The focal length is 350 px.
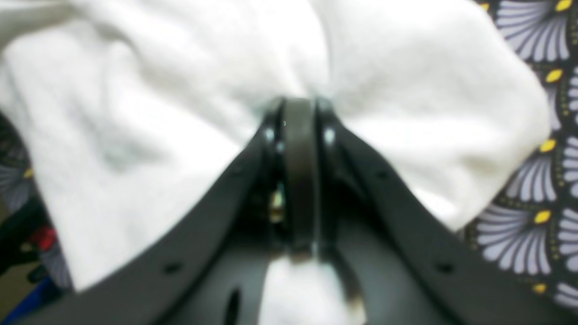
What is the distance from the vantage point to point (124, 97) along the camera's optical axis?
5.11 inches

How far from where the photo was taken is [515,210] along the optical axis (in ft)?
0.41

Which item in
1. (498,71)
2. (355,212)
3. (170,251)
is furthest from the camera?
(498,71)

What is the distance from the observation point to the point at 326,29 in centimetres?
12.3

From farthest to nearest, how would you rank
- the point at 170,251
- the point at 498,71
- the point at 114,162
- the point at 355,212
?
1. the point at 114,162
2. the point at 498,71
3. the point at 355,212
4. the point at 170,251

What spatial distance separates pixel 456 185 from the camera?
0.11 meters

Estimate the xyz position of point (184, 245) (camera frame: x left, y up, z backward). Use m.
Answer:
(0.019, -0.015, -0.066)

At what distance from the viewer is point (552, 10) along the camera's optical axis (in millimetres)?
122

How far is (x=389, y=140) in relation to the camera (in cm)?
11.8

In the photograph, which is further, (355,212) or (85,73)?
(85,73)

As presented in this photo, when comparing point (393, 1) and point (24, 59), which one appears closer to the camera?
point (393, 1)

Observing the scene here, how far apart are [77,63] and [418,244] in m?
0.14

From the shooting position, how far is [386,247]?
2.71 inches

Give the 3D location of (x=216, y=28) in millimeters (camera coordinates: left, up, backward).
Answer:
(26, 49, -127)

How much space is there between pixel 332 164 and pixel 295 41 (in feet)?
0.18

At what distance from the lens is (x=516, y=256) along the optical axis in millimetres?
124

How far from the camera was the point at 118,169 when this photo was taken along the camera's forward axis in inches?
5.13

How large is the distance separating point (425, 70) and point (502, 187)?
5.4 cm

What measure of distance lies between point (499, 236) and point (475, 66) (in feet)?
0.21

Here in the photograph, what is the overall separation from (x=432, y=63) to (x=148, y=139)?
10.1 centimetres

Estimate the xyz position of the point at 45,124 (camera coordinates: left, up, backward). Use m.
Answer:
(0.091, 0.014, -0.136)

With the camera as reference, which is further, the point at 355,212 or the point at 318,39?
the point at 318,39

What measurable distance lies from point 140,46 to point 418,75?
10.0cm
